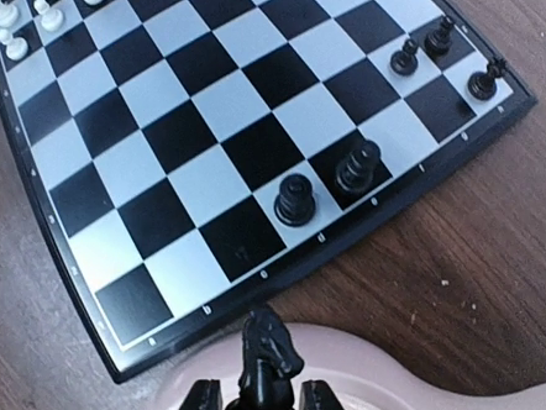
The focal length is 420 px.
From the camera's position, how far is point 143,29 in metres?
0.229

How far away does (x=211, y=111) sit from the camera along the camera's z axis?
0.214 metres

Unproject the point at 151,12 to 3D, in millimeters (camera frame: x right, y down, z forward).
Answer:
(-75, -118, 232)

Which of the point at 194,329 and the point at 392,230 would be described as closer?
the point at 194,329

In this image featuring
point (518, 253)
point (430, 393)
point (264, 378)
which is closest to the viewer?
point (264, 378)

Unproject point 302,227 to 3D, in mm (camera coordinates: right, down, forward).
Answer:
(14, 11, 199)

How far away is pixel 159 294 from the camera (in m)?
0.194

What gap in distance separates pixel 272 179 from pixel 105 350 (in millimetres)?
120

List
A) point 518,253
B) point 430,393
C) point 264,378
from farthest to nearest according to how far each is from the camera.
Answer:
point 518,253 > point 430,393 > point 264,378

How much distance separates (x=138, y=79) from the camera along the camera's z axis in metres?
0.221

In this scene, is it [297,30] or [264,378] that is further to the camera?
[297,30]

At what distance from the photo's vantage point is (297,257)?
0.196 meters

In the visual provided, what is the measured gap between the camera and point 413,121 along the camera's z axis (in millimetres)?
209

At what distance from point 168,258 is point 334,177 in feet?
0.292

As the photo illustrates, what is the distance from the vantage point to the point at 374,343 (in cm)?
20.2

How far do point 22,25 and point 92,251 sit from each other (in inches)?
6.81

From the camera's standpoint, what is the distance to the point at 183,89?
218 mm

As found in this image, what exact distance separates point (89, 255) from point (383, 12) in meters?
0.214

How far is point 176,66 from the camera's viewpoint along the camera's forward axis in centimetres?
22.2

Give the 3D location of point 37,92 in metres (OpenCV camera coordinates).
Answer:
(-0.145, -0.068, 0.223)

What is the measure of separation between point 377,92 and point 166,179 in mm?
120

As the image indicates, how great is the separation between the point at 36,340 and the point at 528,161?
12.02 inches

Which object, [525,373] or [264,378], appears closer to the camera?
[264,378]
